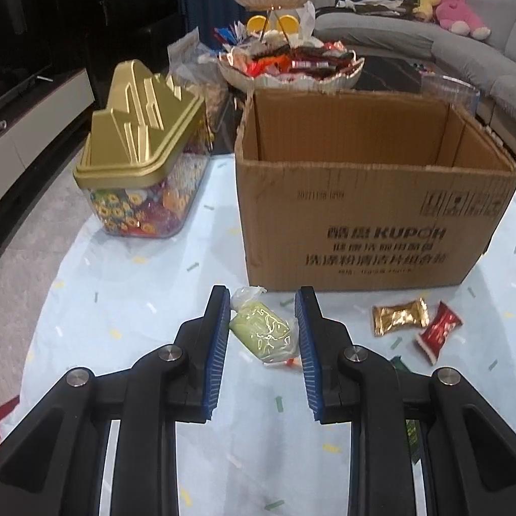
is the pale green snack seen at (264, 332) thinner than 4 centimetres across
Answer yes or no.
yes
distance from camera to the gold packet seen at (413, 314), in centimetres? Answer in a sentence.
The gold packet seen at (413, 314) has a depth from the camera of 26.5 centimetres.
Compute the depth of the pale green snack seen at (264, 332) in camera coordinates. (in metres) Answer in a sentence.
The distance from the camera to the pale green snack seen at (264, 332) is 0.111 metres.
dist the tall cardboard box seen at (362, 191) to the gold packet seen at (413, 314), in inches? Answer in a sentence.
The gold packet seen at (413, 314) lies at a distance from the tall cardboard box seen at (362, 191) of about 5.8 inches.
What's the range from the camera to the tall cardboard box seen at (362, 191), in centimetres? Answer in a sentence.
The tall cardboard box seen at (362, 191) lies at roughly 20.9 centimetres from the camera.
